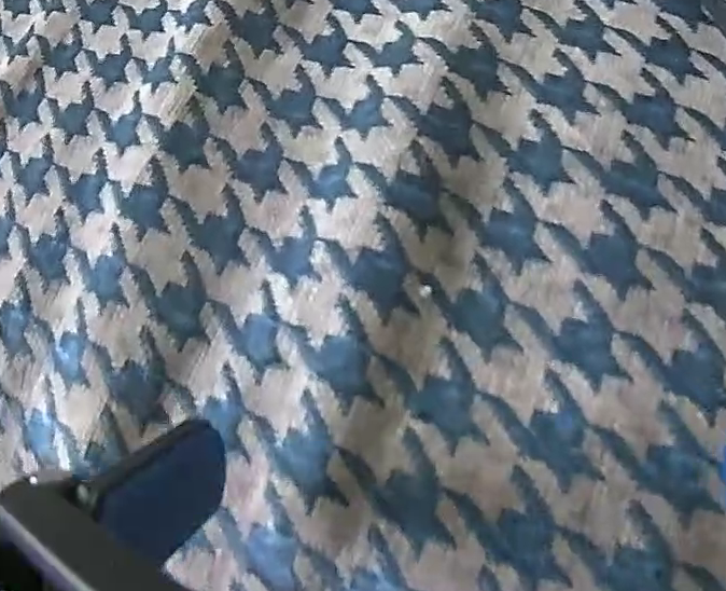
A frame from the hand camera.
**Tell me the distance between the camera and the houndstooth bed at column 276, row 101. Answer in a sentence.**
The camera is separated from the houndstooth bed at column 276, row 101 by 222 millimeters.

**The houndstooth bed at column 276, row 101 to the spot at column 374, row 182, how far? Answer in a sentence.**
From the houndstooth bed at column 276, row 101 to the spot at column 374, row 182 it is 49 millimeters.

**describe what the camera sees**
A rumpled blue and beige houndstooth fabric fills the view, with a dark gripper part poking in at the lower left.

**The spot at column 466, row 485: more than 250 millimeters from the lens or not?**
nope

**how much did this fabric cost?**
Can't tell the price of the fabric from a photo.

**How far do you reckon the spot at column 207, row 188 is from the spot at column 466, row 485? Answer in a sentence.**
Measured point to point, the spot at column 207, row 188 and the spot at column 466, row 485 are 104 millimeters apart.

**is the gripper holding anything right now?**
No, I don't see anything held in the visible part of the gripper.

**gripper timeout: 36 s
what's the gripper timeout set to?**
36 s

